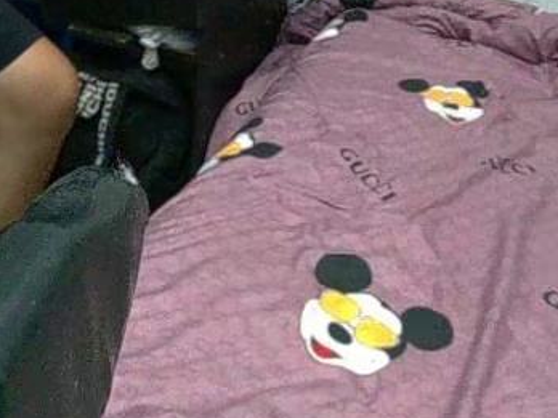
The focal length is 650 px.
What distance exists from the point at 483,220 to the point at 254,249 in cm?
26.9

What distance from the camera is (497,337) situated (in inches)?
23.22

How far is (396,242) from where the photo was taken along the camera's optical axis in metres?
0.689

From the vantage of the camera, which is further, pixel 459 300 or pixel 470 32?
pixel 470 32

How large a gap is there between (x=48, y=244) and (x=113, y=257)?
0.042 ft

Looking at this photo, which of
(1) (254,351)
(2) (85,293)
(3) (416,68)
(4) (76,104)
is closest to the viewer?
(2) (85,293)

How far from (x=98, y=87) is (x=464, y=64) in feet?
2.008

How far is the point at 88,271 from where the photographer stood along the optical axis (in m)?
0.077

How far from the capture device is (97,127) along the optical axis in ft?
3.691

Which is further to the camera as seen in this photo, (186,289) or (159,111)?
(159,111)

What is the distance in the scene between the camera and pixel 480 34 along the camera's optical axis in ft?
3.640

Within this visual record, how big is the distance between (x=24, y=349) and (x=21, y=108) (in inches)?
31.74

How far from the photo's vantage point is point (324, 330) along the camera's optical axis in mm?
581

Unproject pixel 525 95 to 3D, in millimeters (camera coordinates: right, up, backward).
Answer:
(386, 178, -1006)

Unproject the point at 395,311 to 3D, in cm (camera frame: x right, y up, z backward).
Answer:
(10.8, -9.5, -61.0)

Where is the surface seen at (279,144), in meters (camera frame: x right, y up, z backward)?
(0.001, 0.080, -0.813)

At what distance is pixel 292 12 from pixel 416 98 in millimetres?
429

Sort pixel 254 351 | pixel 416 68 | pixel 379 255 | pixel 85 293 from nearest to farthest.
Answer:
pixel 85 293 → pixel 254 351 → pixel 379 255 → pixel 416 68

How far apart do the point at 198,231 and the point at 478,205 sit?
1.076ft

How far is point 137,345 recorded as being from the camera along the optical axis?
54.4 centimetres

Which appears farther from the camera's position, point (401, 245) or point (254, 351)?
point (401, 245)

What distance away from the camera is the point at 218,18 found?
104.1 cm

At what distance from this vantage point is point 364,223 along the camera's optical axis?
70.9 centimetres
